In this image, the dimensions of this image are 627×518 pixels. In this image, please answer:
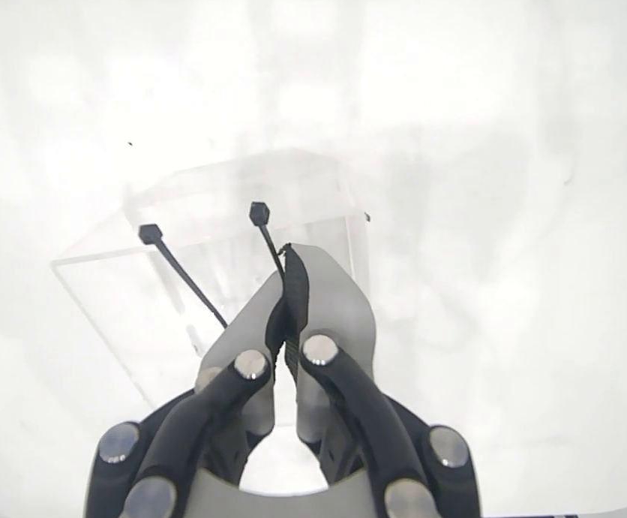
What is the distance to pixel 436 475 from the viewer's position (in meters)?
0.066

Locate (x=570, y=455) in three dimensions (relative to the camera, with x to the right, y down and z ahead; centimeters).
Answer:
(16.9, 12.9, 21.9)

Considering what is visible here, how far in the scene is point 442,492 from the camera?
6.3 cm

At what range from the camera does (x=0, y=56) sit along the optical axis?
10.3 centimetres

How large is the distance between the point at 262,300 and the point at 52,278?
0.112 meters

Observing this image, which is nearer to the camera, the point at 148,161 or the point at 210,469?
the point at 210,469

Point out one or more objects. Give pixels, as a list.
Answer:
- clear holder [106,265]

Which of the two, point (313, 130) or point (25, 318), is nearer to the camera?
point (313, 130)

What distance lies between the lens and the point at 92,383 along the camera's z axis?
193 millimetres

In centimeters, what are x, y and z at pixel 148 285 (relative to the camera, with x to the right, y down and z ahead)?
(-7.7, 1.3, 15.3)

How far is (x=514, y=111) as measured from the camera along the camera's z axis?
0.363 feet

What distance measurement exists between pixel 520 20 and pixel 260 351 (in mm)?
118

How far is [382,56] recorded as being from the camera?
0.339 ft

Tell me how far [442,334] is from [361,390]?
0.102m

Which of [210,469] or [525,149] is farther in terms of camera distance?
[525,149]

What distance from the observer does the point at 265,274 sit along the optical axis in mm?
148

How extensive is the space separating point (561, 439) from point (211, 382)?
238 mm

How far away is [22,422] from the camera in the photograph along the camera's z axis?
0.216m
